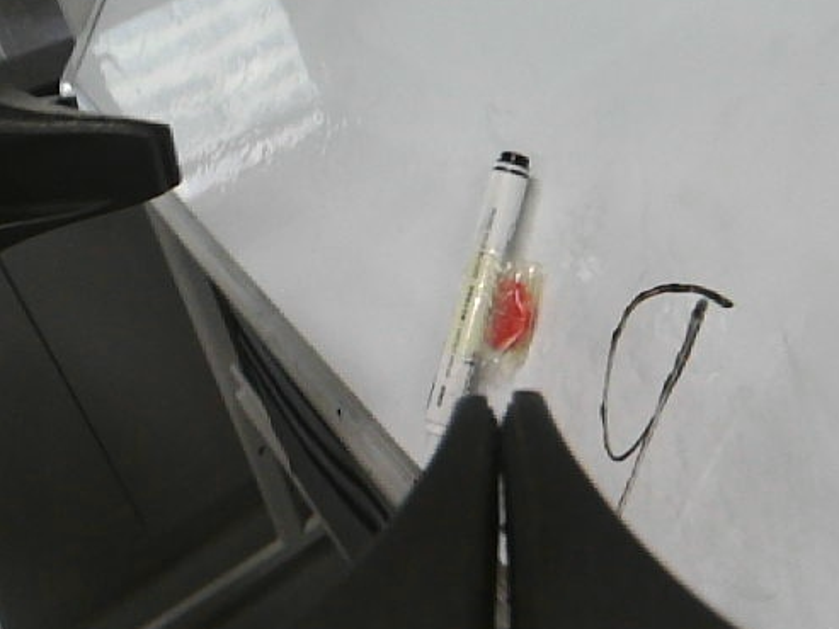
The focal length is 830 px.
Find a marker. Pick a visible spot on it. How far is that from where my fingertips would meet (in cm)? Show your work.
Where the fingertips would meet: at (499, 454), depth: about 11.7 cm
Marker: at (509, 182), depth: about 33.7 cm
Ahead = object depth - fingertip depth = 33.7 - 11.7 = 22.0 cm
Right of the fingertips: about 0.5 cm
Down from the fingertips: about -5.1 cm
Distance = sqrt(ahead^2 + right^2 + down^2) = sqrt(22.0^2 + 0.5^2 + (-5.1)^2) = 22.6 cm
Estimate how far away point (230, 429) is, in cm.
127.1
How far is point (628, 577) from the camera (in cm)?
7.1
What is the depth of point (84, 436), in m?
1.138
